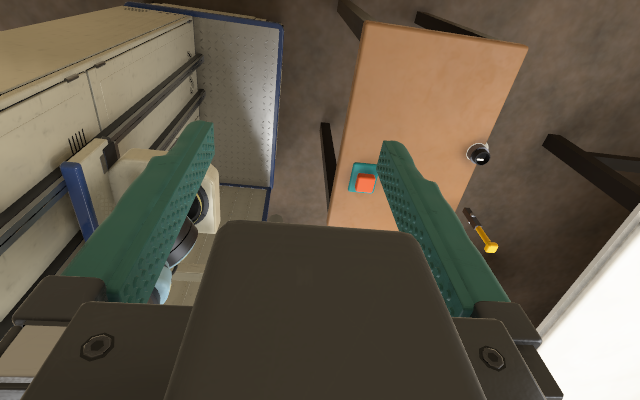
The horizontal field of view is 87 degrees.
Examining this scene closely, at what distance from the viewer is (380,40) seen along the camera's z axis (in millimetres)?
775

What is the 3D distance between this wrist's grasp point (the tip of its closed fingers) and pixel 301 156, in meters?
1.65

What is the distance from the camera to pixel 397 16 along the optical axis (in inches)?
56.86

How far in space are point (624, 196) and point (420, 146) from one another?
105.0cm

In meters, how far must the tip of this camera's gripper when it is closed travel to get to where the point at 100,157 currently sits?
0.59

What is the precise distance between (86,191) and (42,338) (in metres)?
0.62

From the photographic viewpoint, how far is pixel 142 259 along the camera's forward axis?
0.09m

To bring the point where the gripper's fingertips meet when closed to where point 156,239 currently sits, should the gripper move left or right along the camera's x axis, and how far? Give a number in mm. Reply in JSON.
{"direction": "left", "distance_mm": 35}

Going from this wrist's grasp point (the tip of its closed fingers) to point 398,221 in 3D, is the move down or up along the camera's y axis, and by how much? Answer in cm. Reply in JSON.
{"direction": "down", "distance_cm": 3.5}

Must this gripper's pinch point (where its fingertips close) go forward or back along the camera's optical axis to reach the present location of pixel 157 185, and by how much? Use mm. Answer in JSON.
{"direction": "back", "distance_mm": 58}

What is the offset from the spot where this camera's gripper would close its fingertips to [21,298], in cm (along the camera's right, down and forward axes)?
(-44.9, 17.8, 35.2)

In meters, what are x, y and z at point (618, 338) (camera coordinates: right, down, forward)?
(1.409, 0.654, 1.592)

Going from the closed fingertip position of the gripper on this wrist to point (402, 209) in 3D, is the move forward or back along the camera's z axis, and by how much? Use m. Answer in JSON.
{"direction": "back", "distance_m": 0.034}

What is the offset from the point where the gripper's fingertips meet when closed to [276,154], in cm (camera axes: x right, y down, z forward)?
(-22.1, -21.6, 162.6)

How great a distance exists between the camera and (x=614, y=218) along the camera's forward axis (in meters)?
2.15

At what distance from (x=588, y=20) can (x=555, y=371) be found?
169.6 centimetres

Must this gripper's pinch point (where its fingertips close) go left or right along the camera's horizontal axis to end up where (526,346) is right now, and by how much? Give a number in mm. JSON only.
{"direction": "right", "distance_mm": 58}

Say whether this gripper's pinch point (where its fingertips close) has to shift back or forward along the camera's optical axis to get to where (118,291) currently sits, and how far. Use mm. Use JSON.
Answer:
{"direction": "back", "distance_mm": 91}

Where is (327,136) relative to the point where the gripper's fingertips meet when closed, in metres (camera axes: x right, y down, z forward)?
(0.045, -0.268, 1.396)

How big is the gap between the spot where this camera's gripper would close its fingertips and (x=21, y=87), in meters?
0.57
